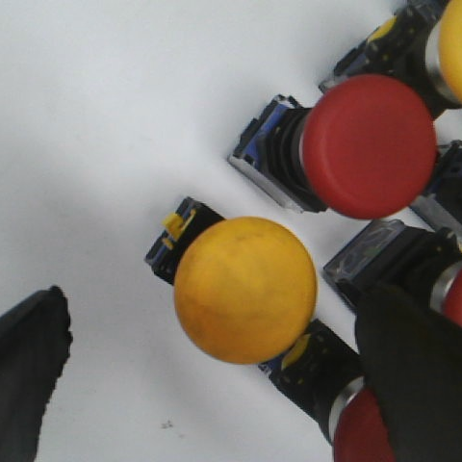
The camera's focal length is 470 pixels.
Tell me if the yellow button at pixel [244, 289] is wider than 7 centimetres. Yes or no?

no

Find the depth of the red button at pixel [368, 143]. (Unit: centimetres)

12.4 centimetres

